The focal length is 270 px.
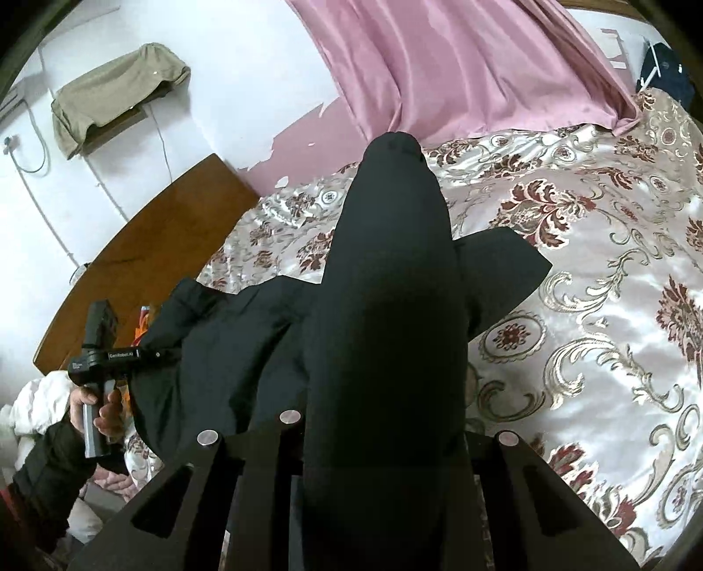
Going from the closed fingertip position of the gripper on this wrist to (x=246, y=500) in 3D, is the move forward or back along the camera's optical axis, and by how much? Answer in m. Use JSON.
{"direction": "back", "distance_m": 0.084}

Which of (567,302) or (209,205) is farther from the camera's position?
(209,205)

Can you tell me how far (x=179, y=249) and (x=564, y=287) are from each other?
4.643 feet

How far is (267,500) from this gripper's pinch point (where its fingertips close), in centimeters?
8.6

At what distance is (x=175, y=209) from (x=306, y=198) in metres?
0.711

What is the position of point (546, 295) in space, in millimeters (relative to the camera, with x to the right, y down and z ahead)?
(222, -3, 254)

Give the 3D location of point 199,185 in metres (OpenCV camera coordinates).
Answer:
(-0.842, -0.616, 1.225)

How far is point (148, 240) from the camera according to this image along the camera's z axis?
98.9cm

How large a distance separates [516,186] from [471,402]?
1.183 feet

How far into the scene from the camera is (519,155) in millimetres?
576

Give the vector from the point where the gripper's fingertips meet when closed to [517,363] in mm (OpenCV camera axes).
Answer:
(164, 29, 102)

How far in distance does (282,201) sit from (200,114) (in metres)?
0.896

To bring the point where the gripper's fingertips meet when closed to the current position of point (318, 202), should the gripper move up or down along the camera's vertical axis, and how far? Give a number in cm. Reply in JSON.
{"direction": "up", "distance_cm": 40.8}

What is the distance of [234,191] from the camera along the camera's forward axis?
140.7 centimetres

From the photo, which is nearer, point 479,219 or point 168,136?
point 479,219

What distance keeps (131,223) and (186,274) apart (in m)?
0.393

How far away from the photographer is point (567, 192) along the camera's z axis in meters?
0.295

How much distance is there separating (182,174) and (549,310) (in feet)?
5.272

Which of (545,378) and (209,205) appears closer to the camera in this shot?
(545,378)

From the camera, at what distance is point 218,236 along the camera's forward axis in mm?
1297

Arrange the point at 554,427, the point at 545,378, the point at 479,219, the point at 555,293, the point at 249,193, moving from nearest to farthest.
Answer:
the point at 554,427 < the point at 545,378 < the point at 555,293 < the point at 479,219 < the point at 249,193

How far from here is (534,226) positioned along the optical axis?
1.032ft

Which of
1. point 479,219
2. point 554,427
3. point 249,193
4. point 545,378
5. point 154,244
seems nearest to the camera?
point 554,427

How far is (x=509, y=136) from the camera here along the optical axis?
619 millimetres

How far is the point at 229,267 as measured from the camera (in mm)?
1094

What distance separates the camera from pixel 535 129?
1.939 feet

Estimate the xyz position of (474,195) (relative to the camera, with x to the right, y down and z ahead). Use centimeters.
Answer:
(23.3, -19.7, 46.0)
